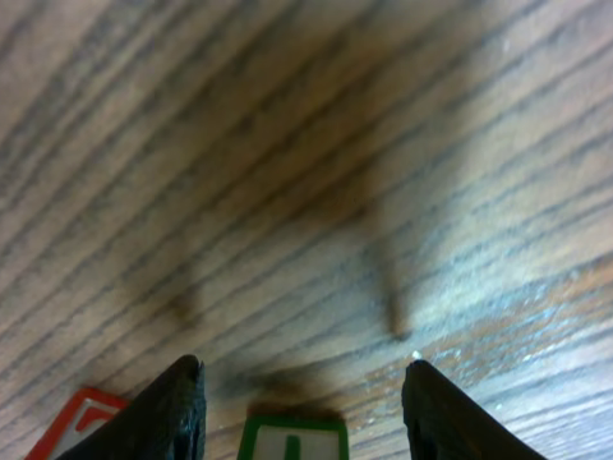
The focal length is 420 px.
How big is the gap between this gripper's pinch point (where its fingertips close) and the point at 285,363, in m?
0.018

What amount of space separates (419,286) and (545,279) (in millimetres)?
29

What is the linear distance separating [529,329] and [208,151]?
0.087m

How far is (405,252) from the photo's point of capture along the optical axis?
0.309 ft

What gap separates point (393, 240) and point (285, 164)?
0.097 feet

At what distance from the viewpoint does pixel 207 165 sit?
8.9 cm

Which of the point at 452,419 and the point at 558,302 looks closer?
the point at 452,419

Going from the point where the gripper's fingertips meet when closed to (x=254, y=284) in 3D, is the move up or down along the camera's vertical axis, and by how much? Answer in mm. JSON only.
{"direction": "up", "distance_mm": 21}

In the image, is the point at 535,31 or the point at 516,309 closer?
the point at 535,31

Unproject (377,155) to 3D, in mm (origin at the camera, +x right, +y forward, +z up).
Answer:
(15, 85, 15)

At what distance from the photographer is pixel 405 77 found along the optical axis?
0.078 m

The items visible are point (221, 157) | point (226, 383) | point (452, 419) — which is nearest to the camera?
point (452, 419)

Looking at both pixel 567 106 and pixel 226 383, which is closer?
pixel 567 106

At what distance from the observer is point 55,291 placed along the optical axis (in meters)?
0.106

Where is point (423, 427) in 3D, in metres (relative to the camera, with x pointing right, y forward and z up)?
(0.023, 0.081, -0.039)

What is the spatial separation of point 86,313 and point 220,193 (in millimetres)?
52

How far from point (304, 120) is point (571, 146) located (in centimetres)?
5.4

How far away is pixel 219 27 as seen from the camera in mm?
77

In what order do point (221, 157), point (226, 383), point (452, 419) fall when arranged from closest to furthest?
point (452, 419)
point (221, 157)
point (226, 383)

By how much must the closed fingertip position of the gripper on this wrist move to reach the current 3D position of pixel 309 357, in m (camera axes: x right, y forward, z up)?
(-0.001, 0.015, 0.001)

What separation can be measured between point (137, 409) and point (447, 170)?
73 millimetres

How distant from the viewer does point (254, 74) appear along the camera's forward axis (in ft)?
0.262

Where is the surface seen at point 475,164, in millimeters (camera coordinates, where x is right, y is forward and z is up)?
(35, 84, 14)

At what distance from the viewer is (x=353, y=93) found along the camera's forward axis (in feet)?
0.262

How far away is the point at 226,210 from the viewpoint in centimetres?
9.3

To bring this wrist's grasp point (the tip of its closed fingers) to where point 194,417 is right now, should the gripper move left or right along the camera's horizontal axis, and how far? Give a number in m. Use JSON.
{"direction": "left", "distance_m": 0.024}

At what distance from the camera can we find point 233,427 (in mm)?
124
